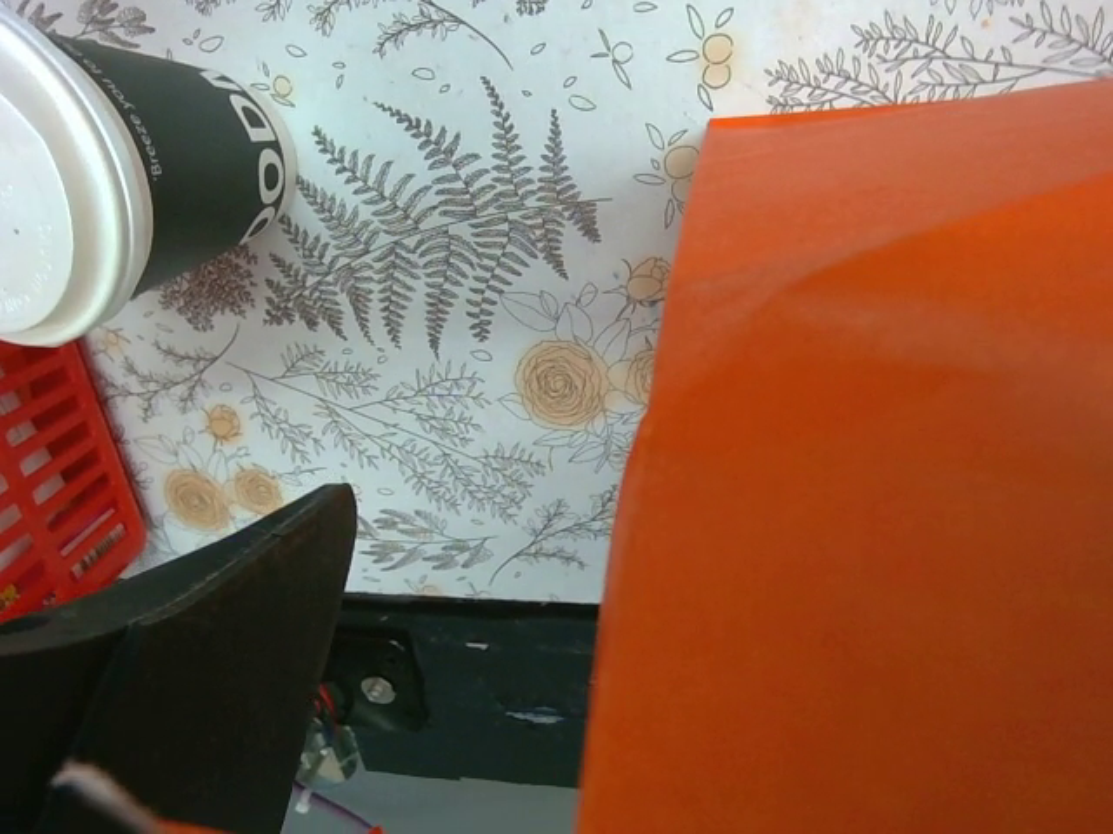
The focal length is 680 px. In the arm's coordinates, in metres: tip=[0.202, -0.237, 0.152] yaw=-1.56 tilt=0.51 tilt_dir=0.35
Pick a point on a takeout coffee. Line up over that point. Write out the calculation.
Takeout coffee: at (145, 164)
Going straight down, the gripper lands at: (603, 338)
Gap right in the picture ≈ -0.119 m
Gap up in the picture ≈ 0.067 m
Picture right, in the arm's axes = (cos(yaw), sin(yaw)) = (cos(-1.56), sin(-1.56)) = (0.011, -1.000)
Picture up, in the arm's axes = (-sin(yaw), cos(yaw)) = (1.000, 0.011)
Move = gap right * picture right + gap up * picture up = -0.119 * (0.011, -1.000) + 0.067 * (1.000, 0.011) = (0.066, 0.120) m
Target = tip + move = (0.202, -0.237) + (0.066, 0.120) = (0.268, -0.117) m
Length of the move = sqrt(0.066^2 + 0.120^2) = 0.137 m
Lined up to begin with (within 0.02 m)? 0.137 >= 0.02, so no
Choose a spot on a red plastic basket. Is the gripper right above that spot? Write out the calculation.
Red plastic basket: at (72, 520)
Going straight down, the gripper lands at: (603, 338)
Gap right in the picture ≈ -0.245 m
Gap up in the picture ≈ -0.093 m
Picture right, in the arm's axes = (cos(yaw), sin(yaw)) = (cos(-1.56), sin(-1.56)) = (0.011, -1.000)
Picture up, in the arm's axes = (-sin(yaw), cos(yaw)) = (1.000, 0.011)
Move = gap right * picture right + gap up * picture up = -0.245 * (0.011, -1.000) + (-0.093) * (1.000, 0.011) = (-0.096, 0.244) m
Target = tip + move = (0.202, -0.237) + (-0.096, 0.244) = (0.106, 0.007) m
Length of the move = sqrt((-0.096)^2 + 0.244^2) = 0.262 m
Lined up (within 0.02 m)? 0.262 >= 0.02, so no
